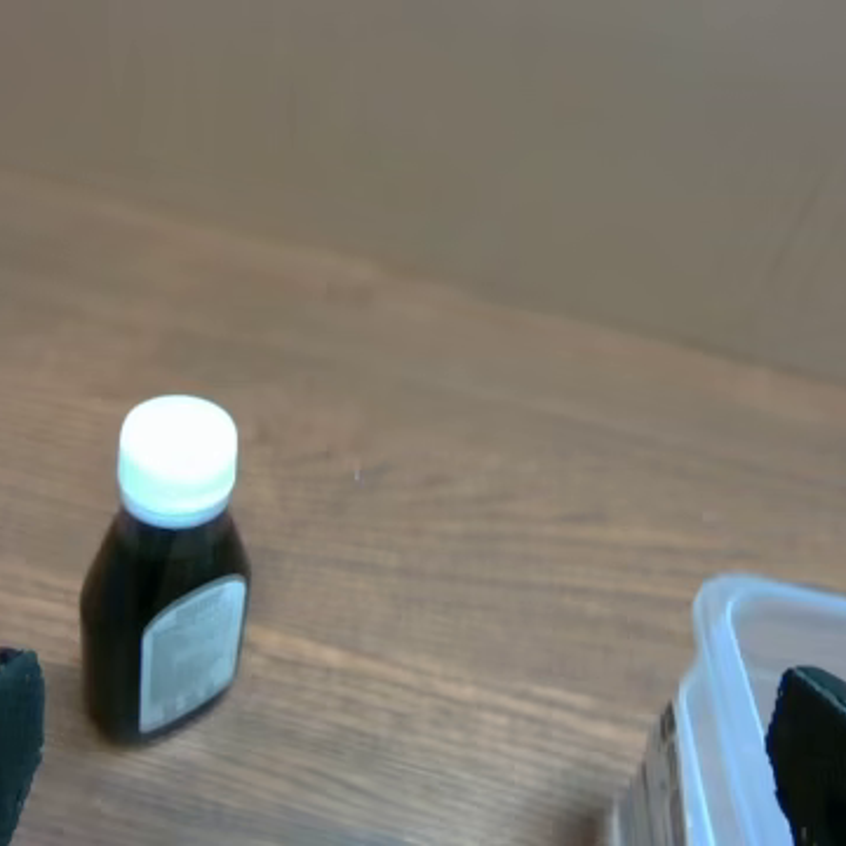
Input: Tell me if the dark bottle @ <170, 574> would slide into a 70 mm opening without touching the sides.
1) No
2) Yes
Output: 2
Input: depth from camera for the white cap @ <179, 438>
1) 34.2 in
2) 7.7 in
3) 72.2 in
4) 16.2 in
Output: 2
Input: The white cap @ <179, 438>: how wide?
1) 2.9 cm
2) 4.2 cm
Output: 1
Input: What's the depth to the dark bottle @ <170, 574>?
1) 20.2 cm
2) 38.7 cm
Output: 1
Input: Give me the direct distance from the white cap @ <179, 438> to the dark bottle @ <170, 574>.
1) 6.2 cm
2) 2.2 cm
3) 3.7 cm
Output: 3
